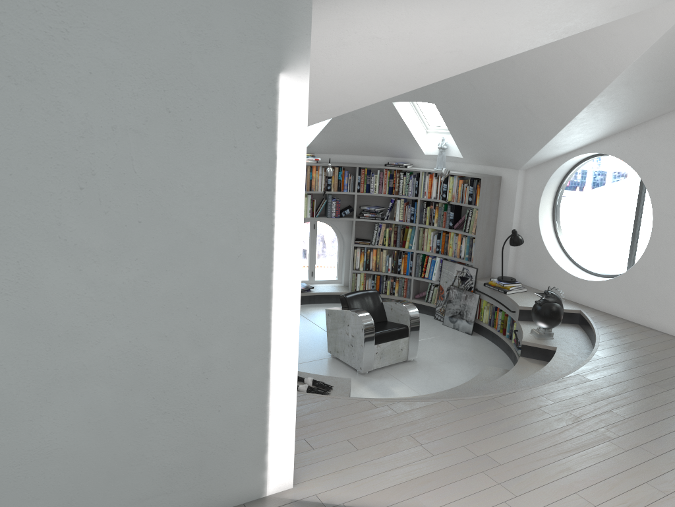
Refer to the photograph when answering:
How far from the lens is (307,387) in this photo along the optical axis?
4.73 m

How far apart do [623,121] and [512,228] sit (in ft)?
6.70

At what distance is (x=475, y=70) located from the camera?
5727mm

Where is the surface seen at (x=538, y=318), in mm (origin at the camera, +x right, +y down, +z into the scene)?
(2104, 865, 6126)

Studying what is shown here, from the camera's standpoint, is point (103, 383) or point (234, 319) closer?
point (103, 383)

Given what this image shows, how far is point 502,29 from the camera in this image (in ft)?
11.4

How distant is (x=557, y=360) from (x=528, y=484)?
250cm

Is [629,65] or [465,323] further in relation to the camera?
[465,323]

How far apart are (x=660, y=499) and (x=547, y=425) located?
33.7 inches

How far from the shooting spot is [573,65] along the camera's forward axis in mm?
4783

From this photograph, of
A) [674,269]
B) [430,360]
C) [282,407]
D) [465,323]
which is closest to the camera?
[282,407]

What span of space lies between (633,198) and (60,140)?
84.3 feet

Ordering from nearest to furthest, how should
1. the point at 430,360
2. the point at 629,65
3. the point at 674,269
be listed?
the point at 629,65
the point at 674,269
the point at 430,360

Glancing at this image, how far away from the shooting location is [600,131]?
20.3 feet

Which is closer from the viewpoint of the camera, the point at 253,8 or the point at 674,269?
the point at 253,8

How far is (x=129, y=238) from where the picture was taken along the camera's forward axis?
2508 mm

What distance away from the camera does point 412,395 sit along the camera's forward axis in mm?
5907

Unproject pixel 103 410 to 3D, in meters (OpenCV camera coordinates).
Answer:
(-1.04, 0.77, 2.60)

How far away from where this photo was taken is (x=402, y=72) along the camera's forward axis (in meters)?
3.86

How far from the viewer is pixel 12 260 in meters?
2.29

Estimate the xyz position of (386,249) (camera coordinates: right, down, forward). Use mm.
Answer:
(720, 204, 8561)

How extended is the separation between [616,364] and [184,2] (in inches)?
183

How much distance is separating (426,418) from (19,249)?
2.84 metres
